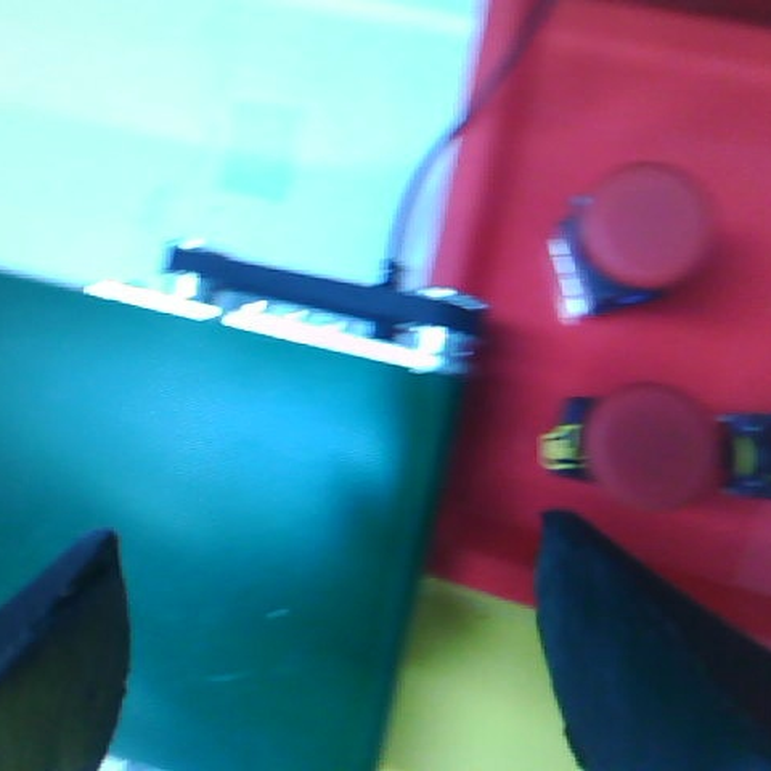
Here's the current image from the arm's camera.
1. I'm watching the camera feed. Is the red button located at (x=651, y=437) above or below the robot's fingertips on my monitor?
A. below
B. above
B
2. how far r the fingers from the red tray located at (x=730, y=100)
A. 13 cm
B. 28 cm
B
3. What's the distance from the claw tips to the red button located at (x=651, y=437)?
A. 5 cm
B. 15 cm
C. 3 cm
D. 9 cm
B
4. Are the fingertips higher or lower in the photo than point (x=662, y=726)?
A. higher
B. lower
A
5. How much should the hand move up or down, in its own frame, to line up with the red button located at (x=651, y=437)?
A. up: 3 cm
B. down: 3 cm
B
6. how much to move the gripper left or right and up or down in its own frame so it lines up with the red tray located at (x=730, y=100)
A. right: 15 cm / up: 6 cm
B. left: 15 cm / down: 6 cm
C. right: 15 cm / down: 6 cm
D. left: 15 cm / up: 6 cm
A
